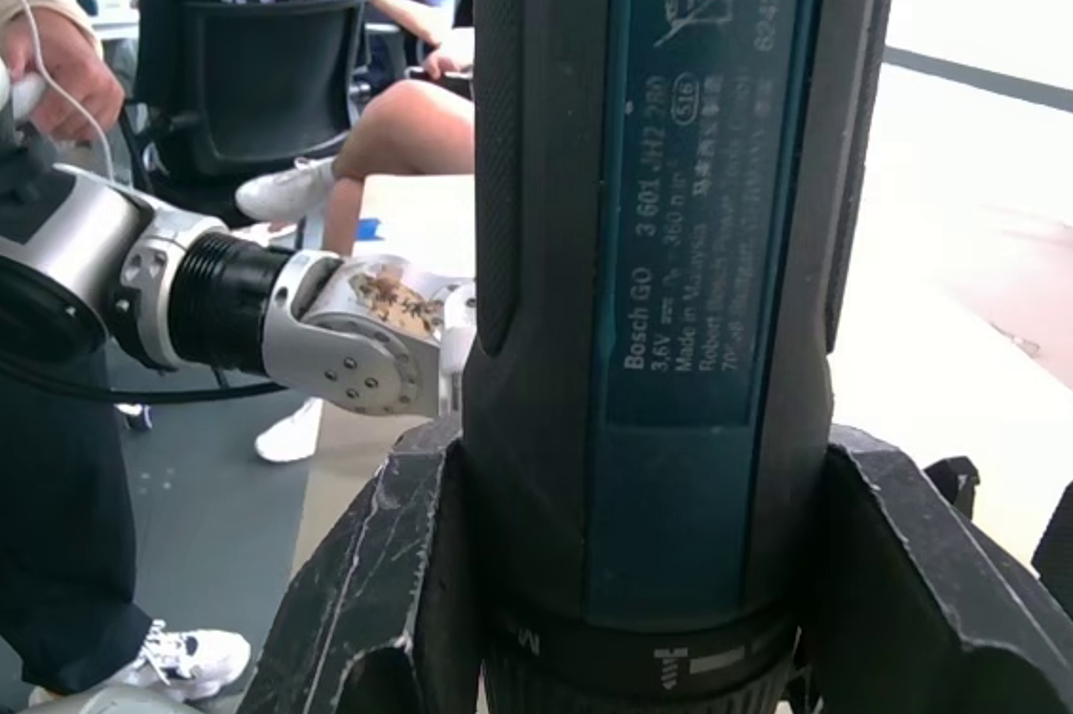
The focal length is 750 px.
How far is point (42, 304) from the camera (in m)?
0.273
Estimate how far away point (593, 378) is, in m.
0.062
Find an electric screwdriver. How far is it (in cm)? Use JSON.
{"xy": [680, 50], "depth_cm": 5.6}
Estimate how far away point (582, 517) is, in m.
0.067
